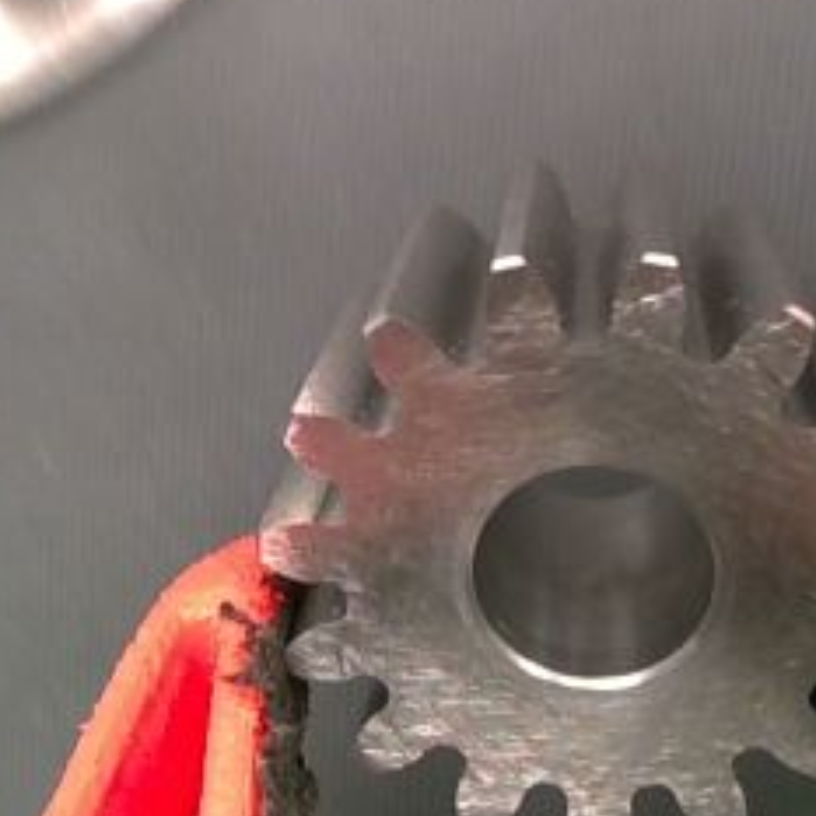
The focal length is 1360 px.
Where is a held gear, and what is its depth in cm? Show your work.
Position in the image: (590, 548)
Edge pixels: (392, 274), (758, 748)
Size in pixels = √((758 − 392)² + (748 − 274)²) = 599 px
True size ≈ 3.8 cm
Depth = focal length × true size ÷ size in pixels = 1360 × 3.8 ÷ 599 = 8.6 cm
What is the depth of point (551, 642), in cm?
8.6
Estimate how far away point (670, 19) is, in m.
0.14
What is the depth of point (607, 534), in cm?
9.2
